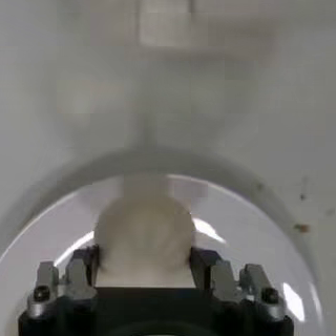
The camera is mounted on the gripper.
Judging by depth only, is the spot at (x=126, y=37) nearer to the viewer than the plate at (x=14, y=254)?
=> no
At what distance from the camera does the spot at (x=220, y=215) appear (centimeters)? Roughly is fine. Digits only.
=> 32
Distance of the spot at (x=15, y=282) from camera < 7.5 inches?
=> no
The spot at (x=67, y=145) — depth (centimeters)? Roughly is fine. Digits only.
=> 31
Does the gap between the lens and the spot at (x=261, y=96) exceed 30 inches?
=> no
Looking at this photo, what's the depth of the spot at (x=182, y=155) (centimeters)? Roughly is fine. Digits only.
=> 33
